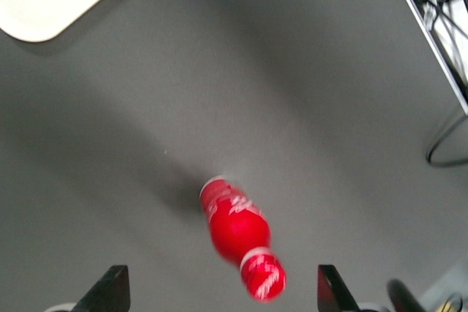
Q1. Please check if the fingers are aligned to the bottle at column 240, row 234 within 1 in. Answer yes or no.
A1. yes

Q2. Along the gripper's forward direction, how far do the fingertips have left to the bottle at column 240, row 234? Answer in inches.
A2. 2.6

